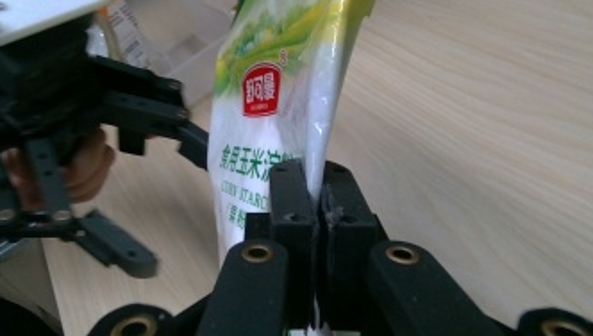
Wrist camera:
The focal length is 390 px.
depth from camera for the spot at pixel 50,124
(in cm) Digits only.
19.0
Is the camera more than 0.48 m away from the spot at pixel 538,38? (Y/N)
N
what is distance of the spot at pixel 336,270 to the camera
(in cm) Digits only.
7.5
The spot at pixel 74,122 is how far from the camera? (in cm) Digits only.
20.0
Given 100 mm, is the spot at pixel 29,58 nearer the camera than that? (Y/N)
N
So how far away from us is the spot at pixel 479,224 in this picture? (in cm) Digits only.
25.2
